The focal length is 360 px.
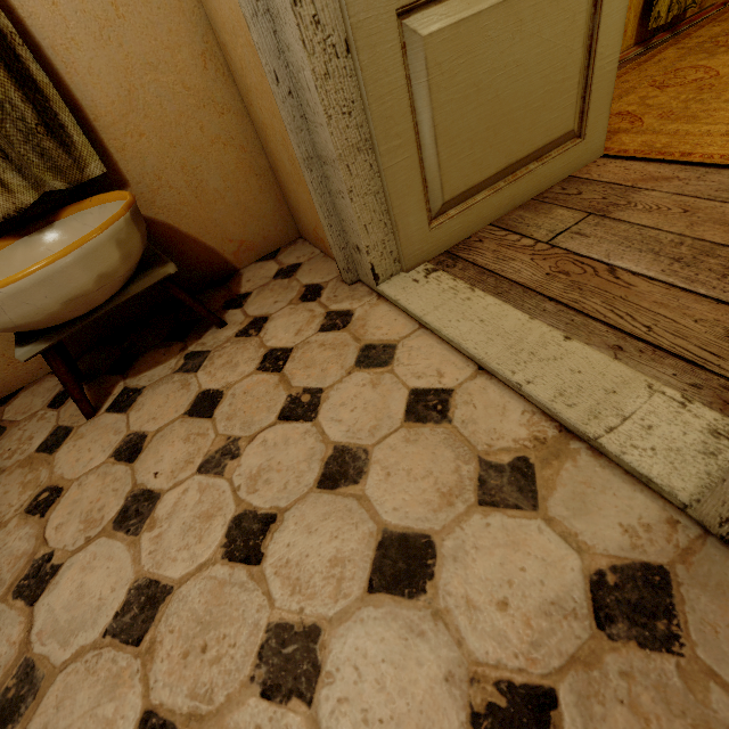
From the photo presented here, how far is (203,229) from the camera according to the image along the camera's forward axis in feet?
5.81

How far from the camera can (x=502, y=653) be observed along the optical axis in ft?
2.04

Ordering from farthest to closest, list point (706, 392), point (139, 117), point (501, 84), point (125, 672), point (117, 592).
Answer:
point (139, 117) → point (501, 84) → point (117, 592) → point (706, 392) → point (125, 672)

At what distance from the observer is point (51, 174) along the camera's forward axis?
1.32 meters

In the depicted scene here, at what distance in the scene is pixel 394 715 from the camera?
61 centimetres

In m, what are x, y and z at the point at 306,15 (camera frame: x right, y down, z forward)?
(-0.14, -0.85, 0.89)

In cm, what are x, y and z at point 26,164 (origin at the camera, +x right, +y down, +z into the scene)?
(-118, -70, 127)

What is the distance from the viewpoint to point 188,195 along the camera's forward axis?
1.67 meters

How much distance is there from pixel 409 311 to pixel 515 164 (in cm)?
75

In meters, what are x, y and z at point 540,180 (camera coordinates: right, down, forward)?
(0.74, -0.78, 1.54)

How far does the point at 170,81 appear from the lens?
1440mm

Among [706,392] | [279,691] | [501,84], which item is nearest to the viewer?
[279,691]

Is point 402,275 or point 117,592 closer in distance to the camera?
point 117,592

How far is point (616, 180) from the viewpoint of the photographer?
5.03ft

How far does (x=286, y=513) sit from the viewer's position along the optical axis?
0.91m

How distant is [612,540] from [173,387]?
1.41 metres

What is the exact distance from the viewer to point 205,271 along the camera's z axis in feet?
6.15

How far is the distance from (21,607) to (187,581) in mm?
480

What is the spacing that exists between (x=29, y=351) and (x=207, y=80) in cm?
125

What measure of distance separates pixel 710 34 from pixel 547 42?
2291 millimetres

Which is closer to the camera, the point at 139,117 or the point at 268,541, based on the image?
the point at 268,541

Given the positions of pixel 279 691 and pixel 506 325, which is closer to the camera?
pixel 279 691

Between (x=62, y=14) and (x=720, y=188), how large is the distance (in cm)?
236
